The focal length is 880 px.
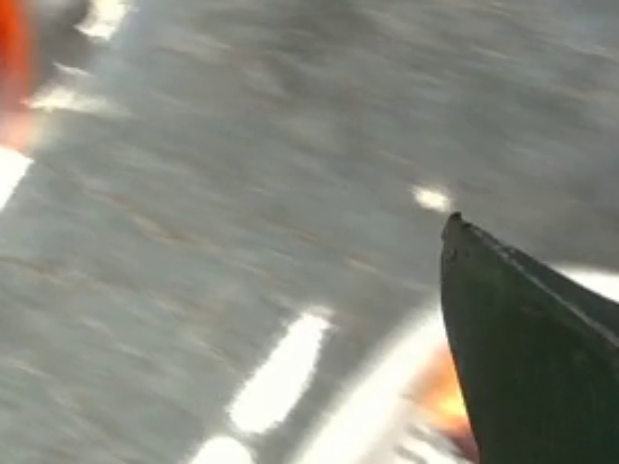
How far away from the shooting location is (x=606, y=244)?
383 millimetres

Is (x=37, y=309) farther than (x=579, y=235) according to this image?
Yes

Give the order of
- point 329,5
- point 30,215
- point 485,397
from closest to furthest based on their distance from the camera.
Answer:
point 485,397, point 329,5, point 30,215

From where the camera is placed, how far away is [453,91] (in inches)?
14.80

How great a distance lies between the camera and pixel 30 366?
16.53 inches

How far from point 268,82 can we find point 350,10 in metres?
0.047

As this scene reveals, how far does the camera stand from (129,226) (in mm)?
401

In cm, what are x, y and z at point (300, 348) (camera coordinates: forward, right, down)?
(40.4, -0.5, 5.1)

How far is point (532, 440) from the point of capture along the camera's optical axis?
11.8 cm

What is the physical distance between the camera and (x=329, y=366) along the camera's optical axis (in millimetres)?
405

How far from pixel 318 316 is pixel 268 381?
0.126 feet

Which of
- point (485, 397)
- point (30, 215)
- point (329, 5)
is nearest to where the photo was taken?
point (485, 397)

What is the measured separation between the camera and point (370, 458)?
15.87 inches

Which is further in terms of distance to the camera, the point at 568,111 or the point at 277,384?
the point at 277,384

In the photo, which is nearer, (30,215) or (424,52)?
(424,52)

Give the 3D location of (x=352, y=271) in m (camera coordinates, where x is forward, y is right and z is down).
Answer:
(0.395, 0.018, 0.016)

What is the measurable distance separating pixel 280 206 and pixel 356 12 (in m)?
0.091

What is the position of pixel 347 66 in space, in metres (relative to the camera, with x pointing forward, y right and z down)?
(0.378, 0.016, -0.071)

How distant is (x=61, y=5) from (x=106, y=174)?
0.080 meters

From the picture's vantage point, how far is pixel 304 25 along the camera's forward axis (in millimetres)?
376

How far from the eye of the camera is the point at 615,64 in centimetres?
36.8

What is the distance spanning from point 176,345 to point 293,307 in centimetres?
5.8

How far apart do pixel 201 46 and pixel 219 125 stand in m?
0.036
